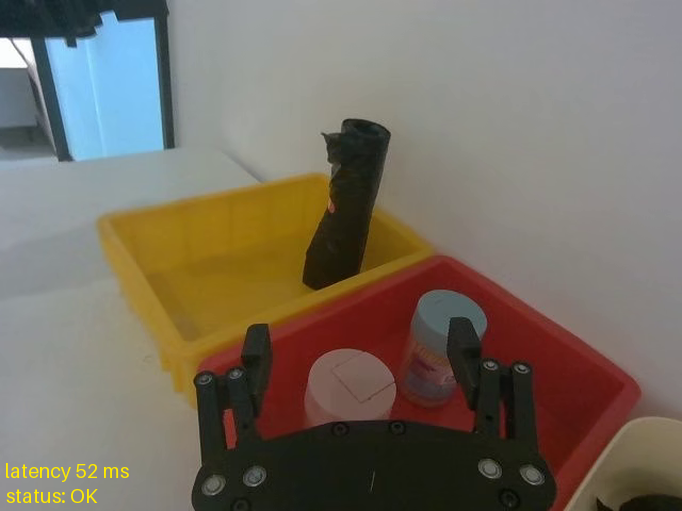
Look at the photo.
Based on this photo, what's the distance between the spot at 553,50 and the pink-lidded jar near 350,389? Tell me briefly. The distance is about 247 mm.
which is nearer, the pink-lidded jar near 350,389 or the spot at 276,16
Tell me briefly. I'd say the pink-lidded jar near 350,389.
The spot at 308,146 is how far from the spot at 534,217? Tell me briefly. It's about 286 mm.
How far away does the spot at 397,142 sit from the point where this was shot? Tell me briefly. Around 394 mm.
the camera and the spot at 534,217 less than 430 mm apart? yes
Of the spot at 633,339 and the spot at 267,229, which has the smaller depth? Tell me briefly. The spot at 633,339 is closest.
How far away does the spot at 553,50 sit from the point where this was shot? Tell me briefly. About 269 mm from the camera.
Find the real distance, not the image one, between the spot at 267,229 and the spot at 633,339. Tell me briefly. Approximately 338 mm.
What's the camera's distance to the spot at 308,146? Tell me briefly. About 507 mm.
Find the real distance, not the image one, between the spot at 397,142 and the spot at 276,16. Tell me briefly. 229 mm or so.
